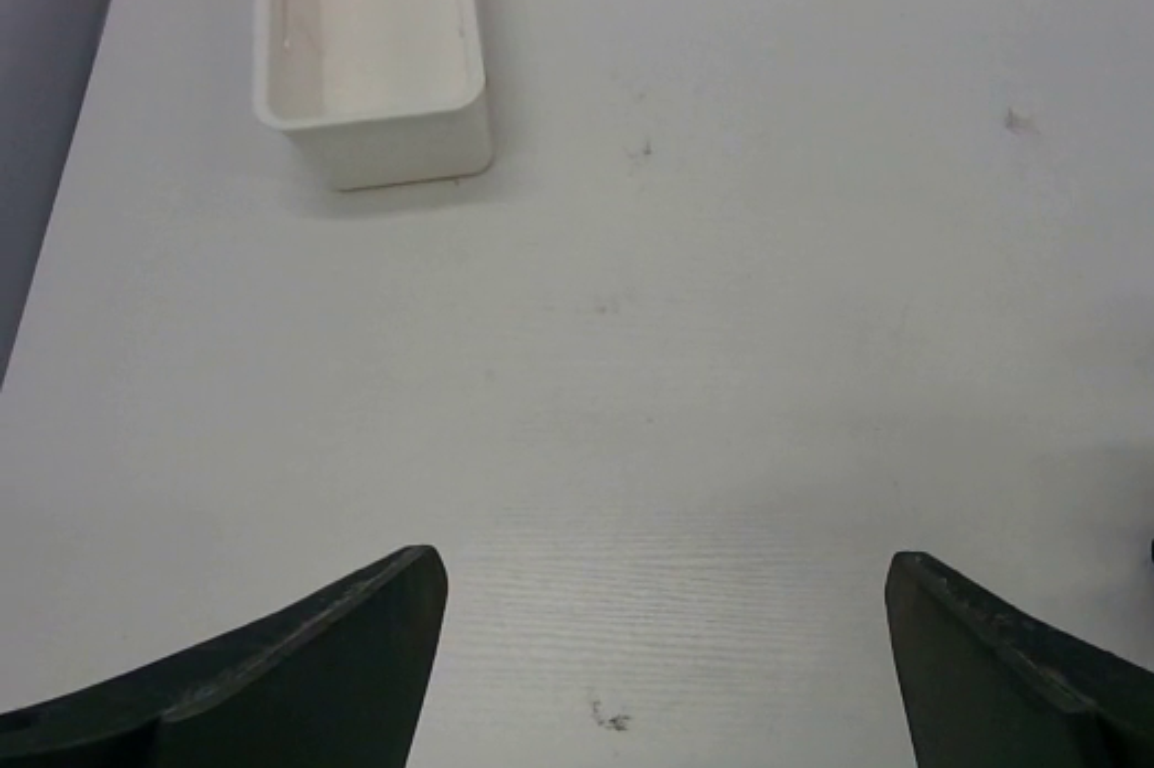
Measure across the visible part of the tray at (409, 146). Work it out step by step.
Real span: about 9.8 cm
Edge pixels: (254, 58), (482, 58)
Span in pixels = 482 - 254 = 228 px
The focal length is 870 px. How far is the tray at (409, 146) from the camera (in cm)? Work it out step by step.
Depth = focal length * real span / span in pixels = 870 * 9.8 / 228 = 37.4 cm
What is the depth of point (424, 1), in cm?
45.1
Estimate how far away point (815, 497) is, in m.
0.38
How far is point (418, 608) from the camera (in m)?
0.14
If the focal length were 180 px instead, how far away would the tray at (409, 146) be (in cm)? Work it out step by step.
Depth = focal length * real span / span in pixels = 180 * 9.8 / 228 = 7.7 cm
